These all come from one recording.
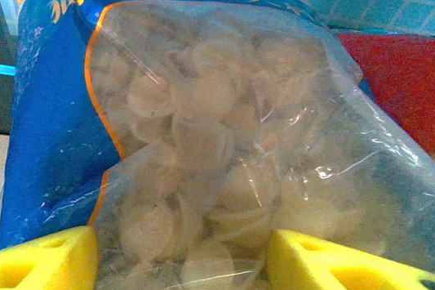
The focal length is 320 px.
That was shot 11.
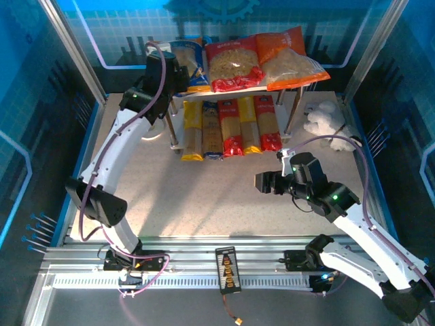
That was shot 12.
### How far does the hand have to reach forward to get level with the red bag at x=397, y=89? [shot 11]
8.5 centimeters

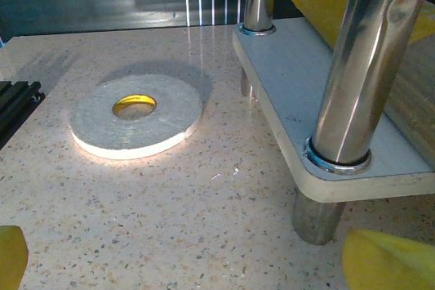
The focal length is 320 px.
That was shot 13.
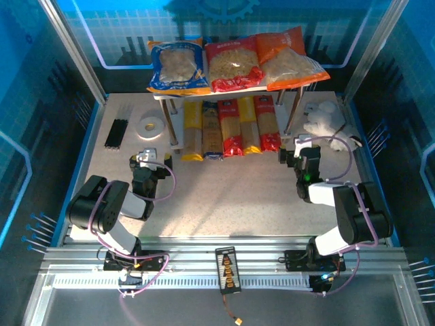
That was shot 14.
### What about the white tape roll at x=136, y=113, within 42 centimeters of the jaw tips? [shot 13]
yes

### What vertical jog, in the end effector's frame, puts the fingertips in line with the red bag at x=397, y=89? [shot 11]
up 1.9 centimeters

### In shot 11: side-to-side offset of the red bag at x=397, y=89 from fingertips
right 10.9 centimeters

